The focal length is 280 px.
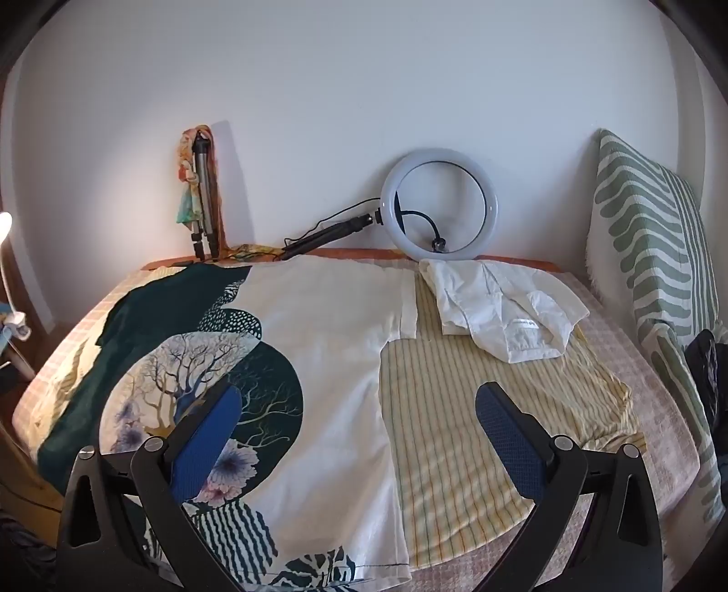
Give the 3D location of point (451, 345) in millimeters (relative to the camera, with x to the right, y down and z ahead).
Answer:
(122, 58, 355)

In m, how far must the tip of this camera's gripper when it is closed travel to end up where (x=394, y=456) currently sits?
0.15

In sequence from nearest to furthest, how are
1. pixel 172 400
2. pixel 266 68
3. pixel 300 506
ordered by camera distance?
pixel 300 506 < pixel 172 400 < pixel 266 68

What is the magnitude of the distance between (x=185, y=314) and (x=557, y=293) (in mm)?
632

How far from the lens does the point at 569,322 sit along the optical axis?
1.110ft

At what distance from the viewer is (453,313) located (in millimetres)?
360

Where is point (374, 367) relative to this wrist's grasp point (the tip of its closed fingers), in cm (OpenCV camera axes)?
(1.7, 4.0, 18.8)

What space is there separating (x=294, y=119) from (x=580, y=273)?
867 mm

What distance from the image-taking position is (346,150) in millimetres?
530

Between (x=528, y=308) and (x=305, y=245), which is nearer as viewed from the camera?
(x=528, y=308)

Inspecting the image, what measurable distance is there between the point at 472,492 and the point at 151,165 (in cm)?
90.2

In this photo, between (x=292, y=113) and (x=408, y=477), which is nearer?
(x=408, y=477)

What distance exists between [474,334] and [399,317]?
0.344 ft

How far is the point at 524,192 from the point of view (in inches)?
21.55

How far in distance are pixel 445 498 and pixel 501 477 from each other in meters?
0.06

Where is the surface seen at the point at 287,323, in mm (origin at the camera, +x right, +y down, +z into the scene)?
(-103, 32, 398)

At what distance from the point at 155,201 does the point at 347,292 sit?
0.61 m

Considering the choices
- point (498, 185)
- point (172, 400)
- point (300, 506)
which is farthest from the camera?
point (498, 185)

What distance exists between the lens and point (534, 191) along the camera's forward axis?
0.54m

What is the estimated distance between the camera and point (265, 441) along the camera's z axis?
0.24 metres

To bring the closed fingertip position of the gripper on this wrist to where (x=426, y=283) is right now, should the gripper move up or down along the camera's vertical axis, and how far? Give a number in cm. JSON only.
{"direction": "up", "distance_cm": 6.9}

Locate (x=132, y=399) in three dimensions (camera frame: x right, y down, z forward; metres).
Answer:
(-0.294, 0.127, 0.258)

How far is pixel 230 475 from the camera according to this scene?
0.20 meters

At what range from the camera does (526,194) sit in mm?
549

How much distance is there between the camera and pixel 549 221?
1.890ft

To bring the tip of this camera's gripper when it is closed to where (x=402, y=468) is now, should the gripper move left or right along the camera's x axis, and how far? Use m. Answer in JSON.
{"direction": "right", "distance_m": 0.038}

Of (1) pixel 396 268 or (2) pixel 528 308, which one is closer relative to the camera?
(2) pixel 528 308
